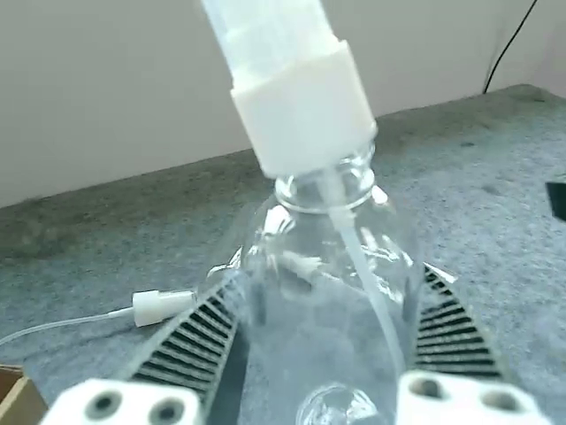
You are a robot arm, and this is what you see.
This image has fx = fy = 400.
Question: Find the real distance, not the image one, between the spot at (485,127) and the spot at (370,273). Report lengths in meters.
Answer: Approximately 0.514 metres.

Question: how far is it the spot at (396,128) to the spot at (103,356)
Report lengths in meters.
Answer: Approximately 0.435 metres.

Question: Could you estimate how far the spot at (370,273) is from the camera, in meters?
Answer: Approximately 0.096 metres.

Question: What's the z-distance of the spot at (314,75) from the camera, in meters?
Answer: Approximately 0.074 metres.

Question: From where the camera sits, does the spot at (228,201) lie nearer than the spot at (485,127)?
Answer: Yes.

